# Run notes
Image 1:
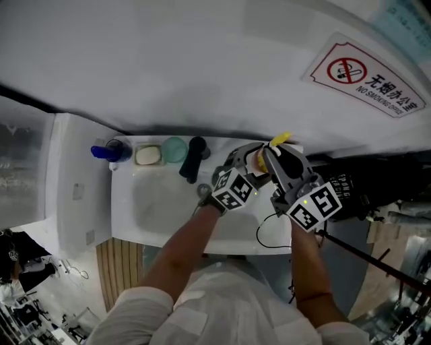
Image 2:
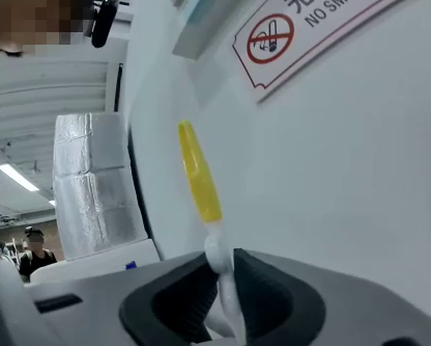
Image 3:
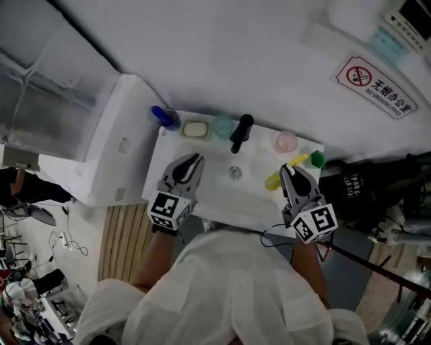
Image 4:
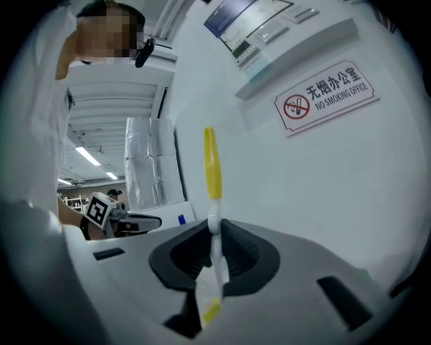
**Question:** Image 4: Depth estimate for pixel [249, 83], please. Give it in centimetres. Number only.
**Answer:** 23.1

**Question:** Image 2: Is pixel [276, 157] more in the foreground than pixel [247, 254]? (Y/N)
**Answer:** N

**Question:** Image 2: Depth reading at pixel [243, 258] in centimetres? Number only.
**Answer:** 8.9

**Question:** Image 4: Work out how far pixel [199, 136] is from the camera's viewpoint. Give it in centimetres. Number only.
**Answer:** 52.4

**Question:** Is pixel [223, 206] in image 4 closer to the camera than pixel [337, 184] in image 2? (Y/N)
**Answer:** N

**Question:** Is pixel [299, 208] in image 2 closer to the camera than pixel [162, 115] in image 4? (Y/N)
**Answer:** Y

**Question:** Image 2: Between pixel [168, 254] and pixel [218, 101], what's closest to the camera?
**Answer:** pixel [218, 101]

